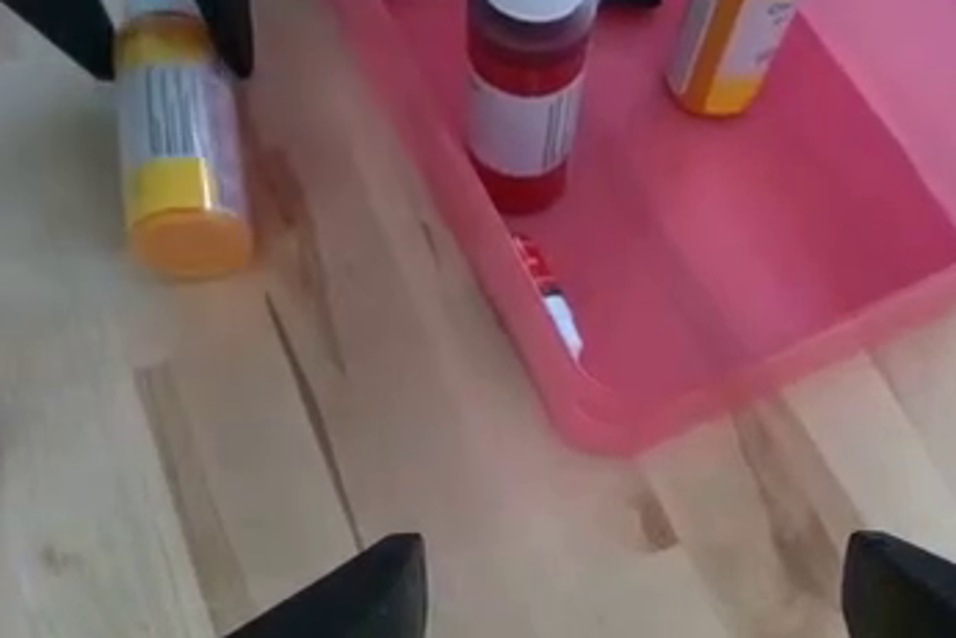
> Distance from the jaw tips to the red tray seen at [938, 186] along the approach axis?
24.1 cm or so.
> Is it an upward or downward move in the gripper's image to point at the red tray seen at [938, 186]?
The answer is up.
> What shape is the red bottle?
Cylindrical
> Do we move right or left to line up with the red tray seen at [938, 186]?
It's right for the red tray seen at [938, 186].
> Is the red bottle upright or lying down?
Upright
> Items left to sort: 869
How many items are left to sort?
869 items
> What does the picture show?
A pink tray holding a red bottle and other small items sits on a wooden surface, with an orange and yellow bottle held in dark gripper jaws to its left.
